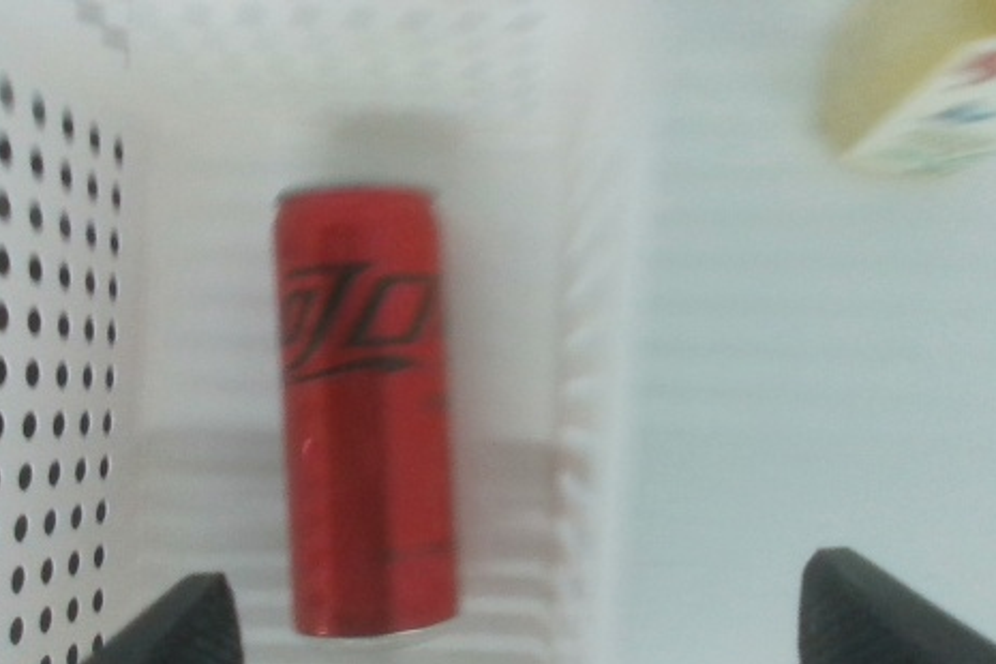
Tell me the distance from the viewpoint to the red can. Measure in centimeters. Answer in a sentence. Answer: The depth is 27.4cm.
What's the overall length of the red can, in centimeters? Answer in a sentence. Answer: It's 12.7cm long.
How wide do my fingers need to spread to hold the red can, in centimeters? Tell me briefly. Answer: Best guess: 4.7cm.
